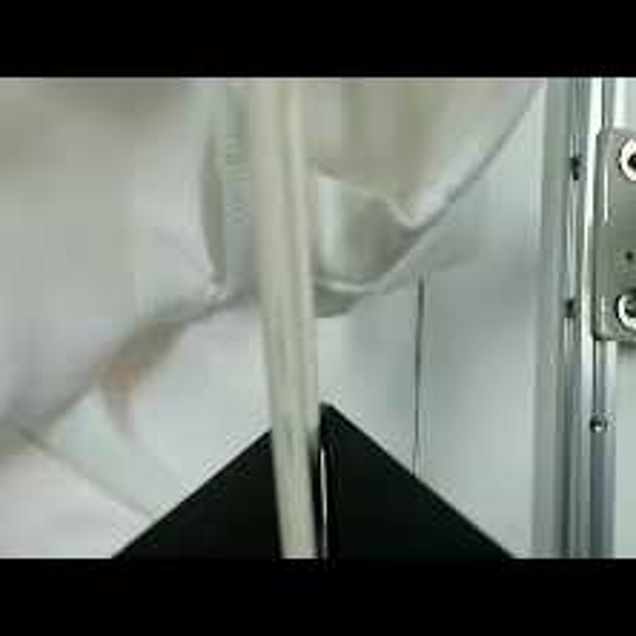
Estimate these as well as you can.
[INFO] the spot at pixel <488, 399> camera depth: 33.1 cm
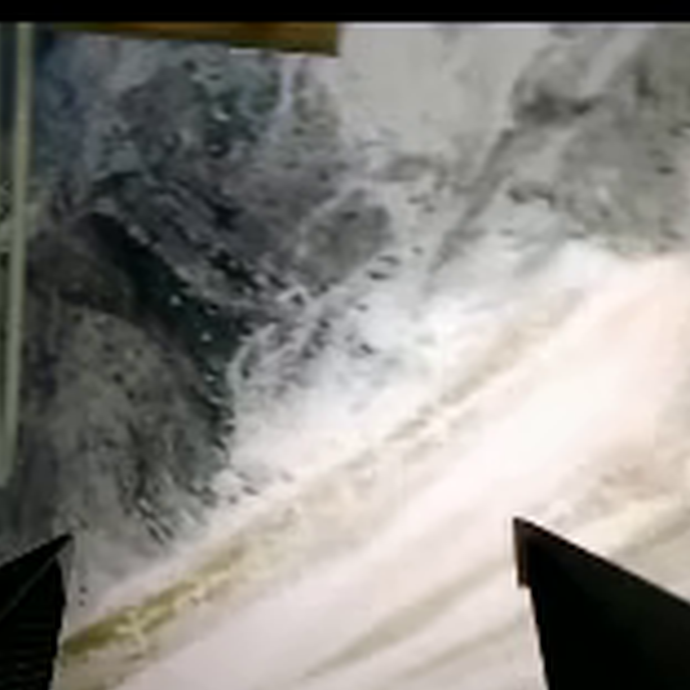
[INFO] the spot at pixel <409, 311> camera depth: 31.4 cm
